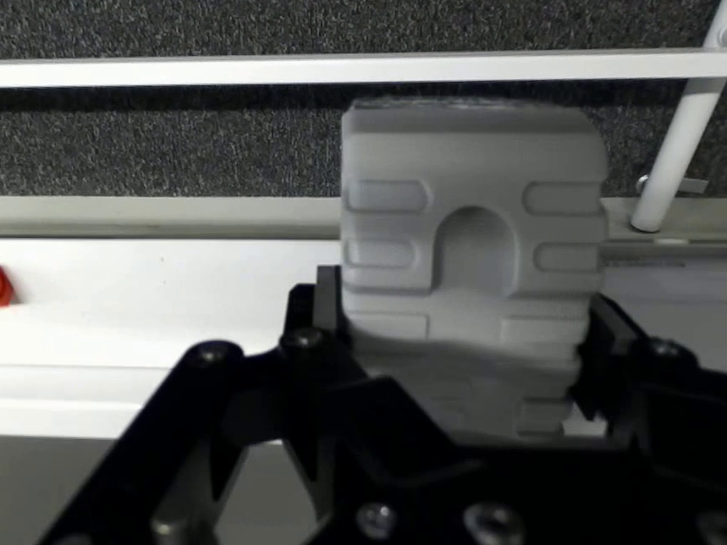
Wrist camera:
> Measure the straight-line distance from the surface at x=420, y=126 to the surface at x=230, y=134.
90.1 cm
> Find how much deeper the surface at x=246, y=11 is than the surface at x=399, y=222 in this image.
74.9 cm
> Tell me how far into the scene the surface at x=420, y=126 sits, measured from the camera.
13.1 cm
